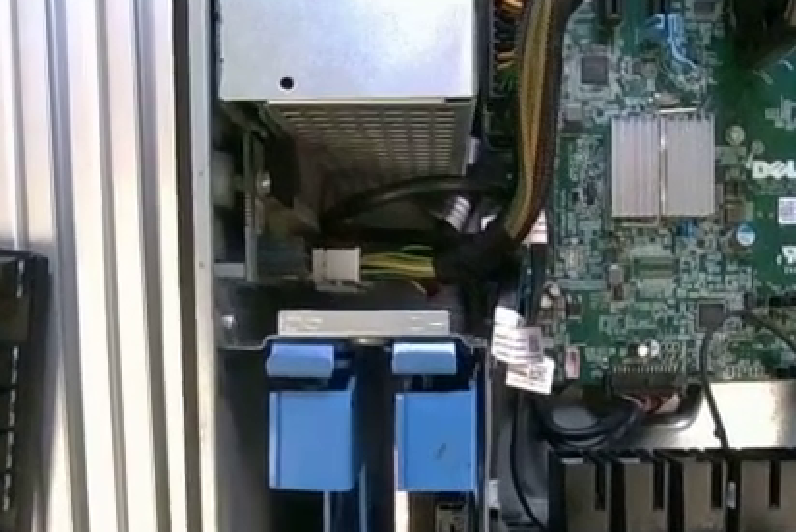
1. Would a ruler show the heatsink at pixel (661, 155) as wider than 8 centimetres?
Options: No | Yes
No
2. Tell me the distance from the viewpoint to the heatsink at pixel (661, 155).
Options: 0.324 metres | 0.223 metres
0.324 metres
